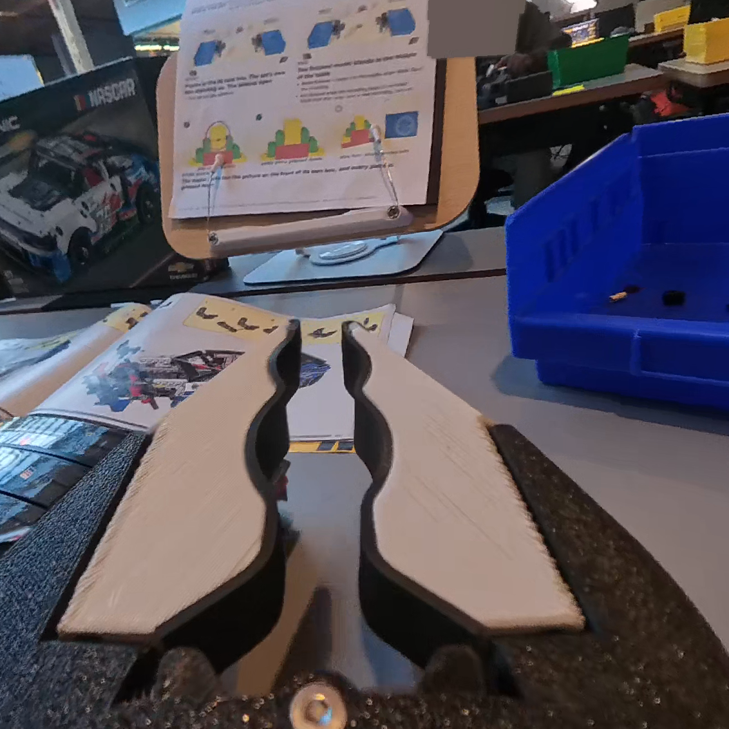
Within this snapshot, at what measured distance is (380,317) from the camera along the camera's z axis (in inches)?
17.86

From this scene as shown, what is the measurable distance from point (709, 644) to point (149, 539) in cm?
7.3

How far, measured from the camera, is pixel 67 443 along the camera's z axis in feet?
0.731

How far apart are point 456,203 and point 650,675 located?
18.60 inches

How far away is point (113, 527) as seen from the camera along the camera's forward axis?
0.072 m

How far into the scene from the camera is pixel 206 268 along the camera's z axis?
0.678 m

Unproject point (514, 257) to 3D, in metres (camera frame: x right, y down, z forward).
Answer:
(0.079, -0.058, 0.295)

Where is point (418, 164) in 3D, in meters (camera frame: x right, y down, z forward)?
(0.046, -0.186, 0.498)

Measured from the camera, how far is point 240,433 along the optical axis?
0.093 meters

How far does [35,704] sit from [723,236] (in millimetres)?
551

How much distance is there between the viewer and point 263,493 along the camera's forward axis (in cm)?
8.1

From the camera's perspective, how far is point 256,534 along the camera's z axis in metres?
0.073

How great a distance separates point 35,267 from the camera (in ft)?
2.486

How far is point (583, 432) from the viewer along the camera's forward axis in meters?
0.280

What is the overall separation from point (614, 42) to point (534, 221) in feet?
5.893

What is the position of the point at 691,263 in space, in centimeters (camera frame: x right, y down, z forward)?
(25.9, -8.1, 44.5)
